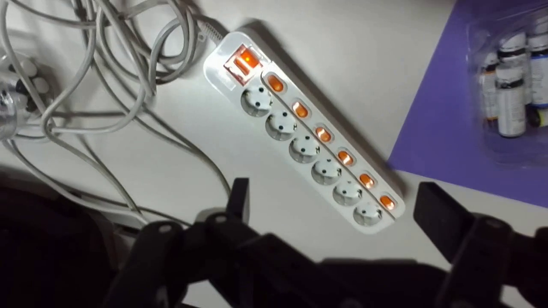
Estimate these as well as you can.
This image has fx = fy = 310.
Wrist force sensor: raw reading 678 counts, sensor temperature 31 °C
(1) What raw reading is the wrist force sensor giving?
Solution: The wrist force sensor's raw reading is 678 counts.
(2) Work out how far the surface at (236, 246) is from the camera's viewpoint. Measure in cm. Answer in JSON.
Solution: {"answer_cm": 9.7}
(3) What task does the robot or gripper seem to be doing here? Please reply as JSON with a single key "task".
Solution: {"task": "reaching toward a power strip, possibly to press one of its switches"}
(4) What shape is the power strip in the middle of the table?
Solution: It is a long, narrow bar with rounded ends.
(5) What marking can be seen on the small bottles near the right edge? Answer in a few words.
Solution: Pale labels with dark caps above
